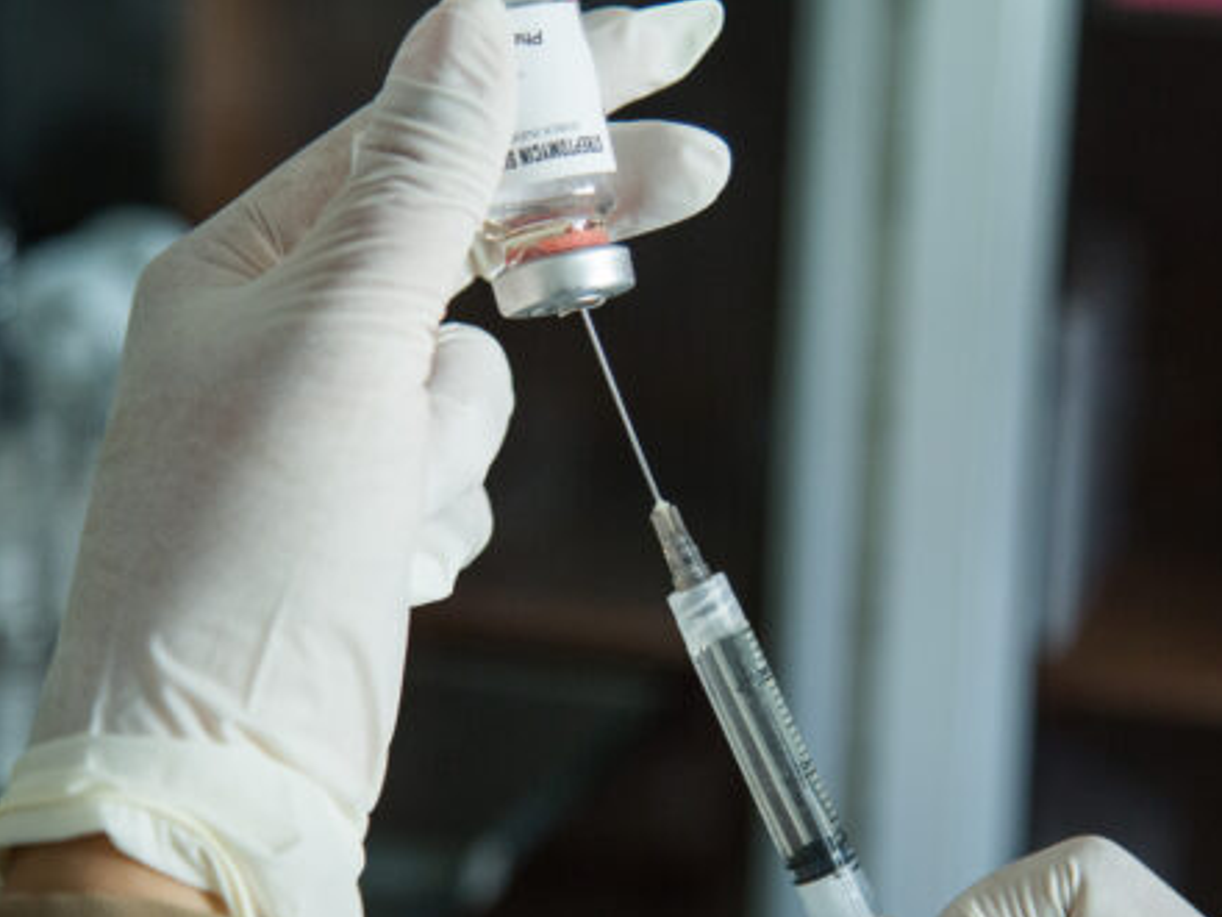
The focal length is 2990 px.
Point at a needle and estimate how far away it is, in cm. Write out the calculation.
Location: (620, 407)
Opposite edges: (581, 309), (659, 501)
Size in pixels = √((659 - 581)² + (501 - 309)²) = 207 px
Physical size ≈ 3.0 cm
Distance = focal length × physical size / size in pixels = 2990 × 3.0 / 207 = 43.3 cm
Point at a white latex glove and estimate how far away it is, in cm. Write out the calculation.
Location: (306, 479)
Opposite edges: (131, 854), (506, 20)
Size in pixels = √((506 - 131)² + (854 - 20)²) = 914 px
Physical size ≈ 12.8 cm
Distance = focal length × physical size / size in pixels = 2990 × 12.8 / 914 = 41.9 cm
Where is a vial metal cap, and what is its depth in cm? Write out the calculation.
Location: (565, 282)
Opposite edges: (498, 298), (631, 265)
Size in pixels = √((631 - 498)² + (298 - 265)²) = 137 px
Physical size ≈ 2.0 cm
Distance = focal length × physical size / size in pixels = 2990 × 2.0 / 137 = 43.6 cm
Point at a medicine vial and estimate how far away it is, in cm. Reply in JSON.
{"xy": [554, 168], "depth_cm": 44.1}
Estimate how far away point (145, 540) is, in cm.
41.4
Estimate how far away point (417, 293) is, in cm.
42.6
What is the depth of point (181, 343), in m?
0.430
